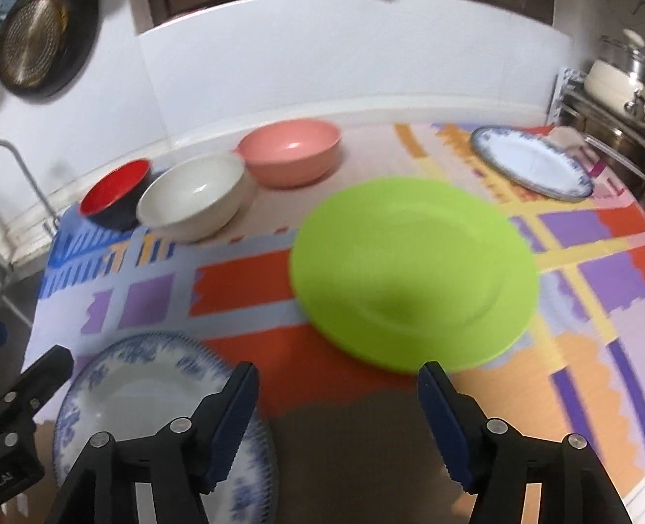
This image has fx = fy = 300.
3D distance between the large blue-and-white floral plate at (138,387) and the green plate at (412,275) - 0.25 meters.
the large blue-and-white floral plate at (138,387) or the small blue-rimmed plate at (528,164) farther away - The small blue-rimmed plate.
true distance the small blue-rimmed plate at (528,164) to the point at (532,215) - 0.15 meters.
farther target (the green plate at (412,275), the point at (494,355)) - The green plate at (412,275).
